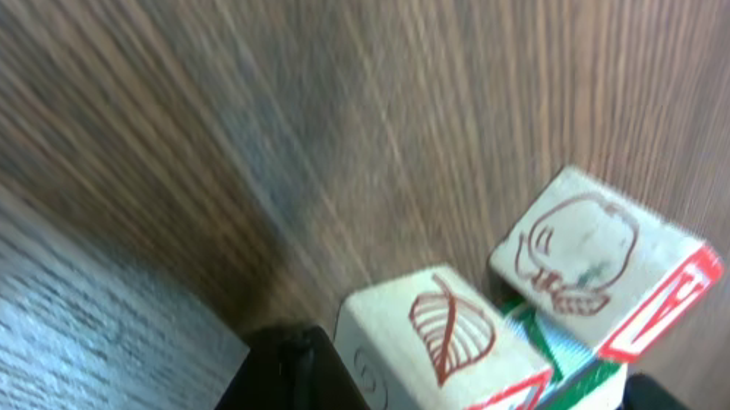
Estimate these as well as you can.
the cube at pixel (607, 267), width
4.0 centimetres

